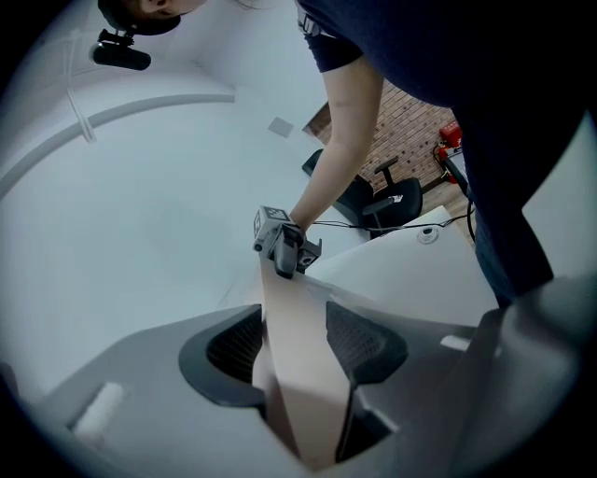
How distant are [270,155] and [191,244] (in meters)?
0.834

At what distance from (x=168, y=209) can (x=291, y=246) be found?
1.608 ft

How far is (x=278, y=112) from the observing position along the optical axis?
1.145 m

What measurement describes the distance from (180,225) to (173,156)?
1.210ft

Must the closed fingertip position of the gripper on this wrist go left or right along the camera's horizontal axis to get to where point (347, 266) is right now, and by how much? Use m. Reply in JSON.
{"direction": "right", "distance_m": 0.202}

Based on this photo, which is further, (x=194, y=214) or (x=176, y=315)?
(x=194, y=214)

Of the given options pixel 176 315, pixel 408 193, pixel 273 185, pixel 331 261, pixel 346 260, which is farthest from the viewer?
pixel 408 193

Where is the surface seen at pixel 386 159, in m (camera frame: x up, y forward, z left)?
(0.854, 1.289, -1.024)

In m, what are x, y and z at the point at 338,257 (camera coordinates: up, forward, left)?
(-0.096, 0.611, -0.195)

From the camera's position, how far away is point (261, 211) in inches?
11.33

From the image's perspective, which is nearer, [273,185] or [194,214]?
[194,214]

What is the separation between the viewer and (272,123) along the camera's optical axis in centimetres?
109.1

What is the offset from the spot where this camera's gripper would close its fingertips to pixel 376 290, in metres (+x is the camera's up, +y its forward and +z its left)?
(-0.112, 0.260, -0.236)

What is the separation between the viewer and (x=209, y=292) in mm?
389

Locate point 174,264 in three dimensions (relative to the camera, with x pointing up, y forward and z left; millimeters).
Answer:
(-90, 355, 372)

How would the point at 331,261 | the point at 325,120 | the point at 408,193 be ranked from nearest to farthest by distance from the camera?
the point at 331,261
the point at 408,193
the point at 325,120

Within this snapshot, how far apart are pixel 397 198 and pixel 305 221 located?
118.8cm

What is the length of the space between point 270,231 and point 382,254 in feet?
1.275

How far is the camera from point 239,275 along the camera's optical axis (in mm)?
474

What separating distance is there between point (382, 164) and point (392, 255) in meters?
1.176

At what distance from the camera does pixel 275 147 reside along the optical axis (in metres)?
1.054

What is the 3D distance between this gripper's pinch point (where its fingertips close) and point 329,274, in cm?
50.5

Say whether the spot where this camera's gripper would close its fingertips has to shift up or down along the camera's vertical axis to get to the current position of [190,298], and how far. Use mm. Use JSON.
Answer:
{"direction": "down", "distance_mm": 135}

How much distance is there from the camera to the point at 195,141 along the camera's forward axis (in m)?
0.579

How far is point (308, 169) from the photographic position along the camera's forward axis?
3.687 feet

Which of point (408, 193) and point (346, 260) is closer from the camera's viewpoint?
point (346, 260)

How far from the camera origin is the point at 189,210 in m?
0.451
